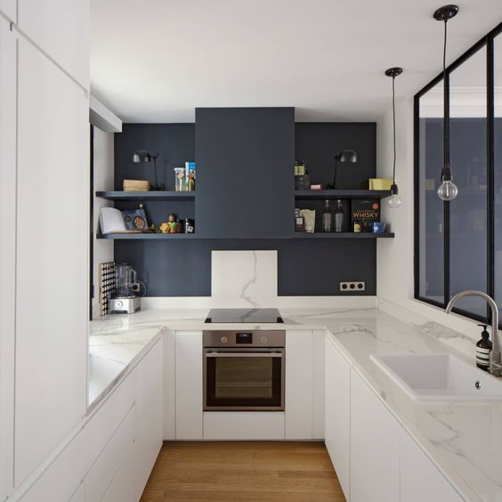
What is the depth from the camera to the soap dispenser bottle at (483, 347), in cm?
179.1
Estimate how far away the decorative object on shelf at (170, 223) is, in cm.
329.2
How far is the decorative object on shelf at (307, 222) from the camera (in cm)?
338.3
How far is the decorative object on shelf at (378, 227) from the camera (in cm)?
325.8
